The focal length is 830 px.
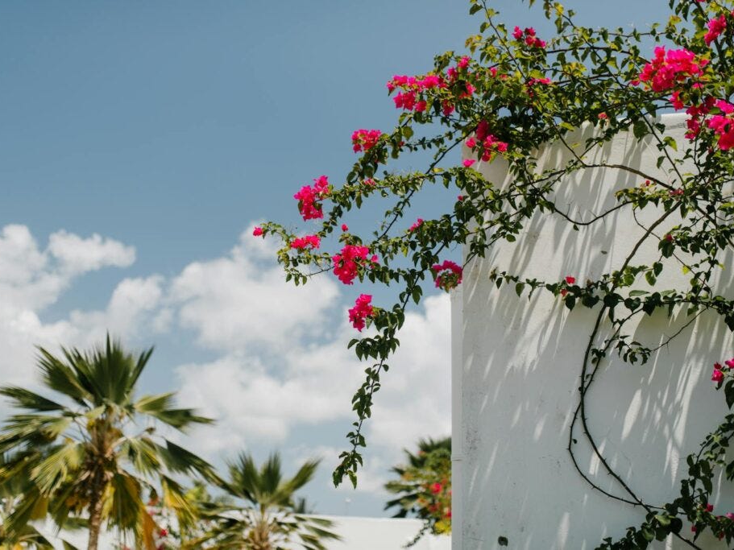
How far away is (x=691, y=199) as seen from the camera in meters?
3.79

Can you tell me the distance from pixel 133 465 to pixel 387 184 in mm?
4878

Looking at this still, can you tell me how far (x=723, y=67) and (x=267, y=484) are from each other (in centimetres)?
774

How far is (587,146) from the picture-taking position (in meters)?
4.23

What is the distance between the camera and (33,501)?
7556 mm

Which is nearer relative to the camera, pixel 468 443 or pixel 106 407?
pixel 468 443

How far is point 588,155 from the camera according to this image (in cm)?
432

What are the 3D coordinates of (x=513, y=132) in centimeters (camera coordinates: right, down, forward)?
(75, -73, 429)

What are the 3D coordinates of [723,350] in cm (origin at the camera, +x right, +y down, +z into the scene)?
(170, 36, 401)

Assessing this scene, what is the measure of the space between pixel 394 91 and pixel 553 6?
0.93 metres

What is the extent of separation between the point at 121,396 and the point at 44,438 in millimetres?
794

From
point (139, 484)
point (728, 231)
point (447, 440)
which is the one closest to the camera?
point (728, 231)

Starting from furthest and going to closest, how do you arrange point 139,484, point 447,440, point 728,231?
point 447,440 → point 139,484 → point 728,231

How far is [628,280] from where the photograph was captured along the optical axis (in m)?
3.97

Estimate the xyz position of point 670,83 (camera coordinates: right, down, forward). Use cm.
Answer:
(133, -84, 368)

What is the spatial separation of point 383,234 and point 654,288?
53.5 inches

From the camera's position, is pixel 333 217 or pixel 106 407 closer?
pixel 333 217

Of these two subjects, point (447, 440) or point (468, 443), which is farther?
point (447, 440)

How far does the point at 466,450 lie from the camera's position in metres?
4.03

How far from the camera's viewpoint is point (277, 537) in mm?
9979

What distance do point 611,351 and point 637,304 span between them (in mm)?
290

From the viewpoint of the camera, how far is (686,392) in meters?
3.99

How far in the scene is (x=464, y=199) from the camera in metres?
4.13
